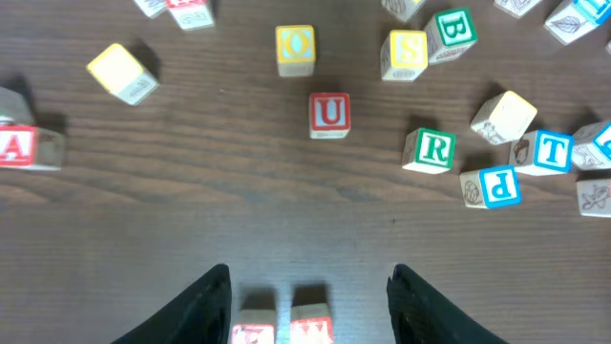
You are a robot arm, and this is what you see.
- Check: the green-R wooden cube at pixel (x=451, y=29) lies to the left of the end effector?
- Nope.
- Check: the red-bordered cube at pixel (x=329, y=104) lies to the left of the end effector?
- Nope.
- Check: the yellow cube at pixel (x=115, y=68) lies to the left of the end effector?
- Yep.
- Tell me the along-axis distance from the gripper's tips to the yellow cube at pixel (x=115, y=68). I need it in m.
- ~0.175 m.
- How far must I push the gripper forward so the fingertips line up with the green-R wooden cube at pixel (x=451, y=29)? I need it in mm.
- ~202 mm.
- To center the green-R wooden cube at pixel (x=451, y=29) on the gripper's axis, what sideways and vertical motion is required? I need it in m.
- 0.115 m to the right, 0.067 m up.
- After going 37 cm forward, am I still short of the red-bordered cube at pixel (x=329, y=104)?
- Nope.
